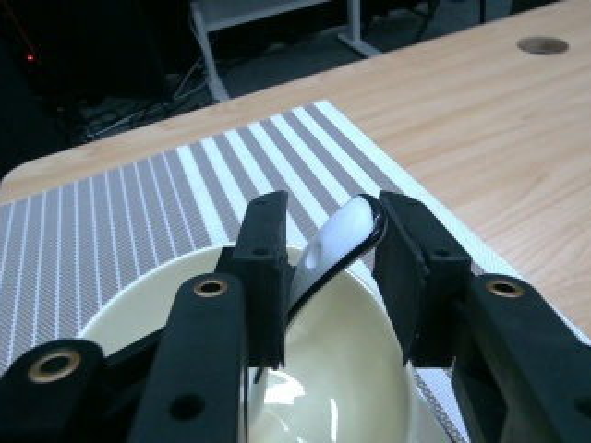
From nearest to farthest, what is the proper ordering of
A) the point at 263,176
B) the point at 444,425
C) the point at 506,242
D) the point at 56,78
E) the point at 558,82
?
the point at 444,425, the point at 506,242, the point at 263,176, the point at 558,82, the point at 56,78

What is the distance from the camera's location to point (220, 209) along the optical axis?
0.29m

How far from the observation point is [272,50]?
2.20 meters

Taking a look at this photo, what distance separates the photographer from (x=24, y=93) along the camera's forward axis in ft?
4.13

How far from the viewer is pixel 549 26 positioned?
0.45 metres

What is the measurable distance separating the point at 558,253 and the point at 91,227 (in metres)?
0.31

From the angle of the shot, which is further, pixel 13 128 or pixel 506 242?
pixel 13 128

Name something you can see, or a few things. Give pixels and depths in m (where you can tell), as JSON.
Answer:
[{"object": "bowl", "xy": [344, 379], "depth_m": 0.168}, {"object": "spoon", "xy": [335, 242]}]

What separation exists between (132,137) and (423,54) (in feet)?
1.05

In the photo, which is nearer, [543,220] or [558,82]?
[543,220]

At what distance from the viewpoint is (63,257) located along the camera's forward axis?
0.28 metres

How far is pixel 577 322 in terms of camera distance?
0.20m

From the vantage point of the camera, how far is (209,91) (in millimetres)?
1911

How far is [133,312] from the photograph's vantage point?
0.16m

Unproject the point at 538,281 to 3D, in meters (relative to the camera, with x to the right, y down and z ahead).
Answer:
(0.134, 0.033, 0.217)

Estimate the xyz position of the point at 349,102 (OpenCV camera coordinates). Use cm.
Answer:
(5.2, -11.4, 38.3)

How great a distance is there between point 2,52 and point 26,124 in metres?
0.22

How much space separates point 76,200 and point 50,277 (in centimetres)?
8.2
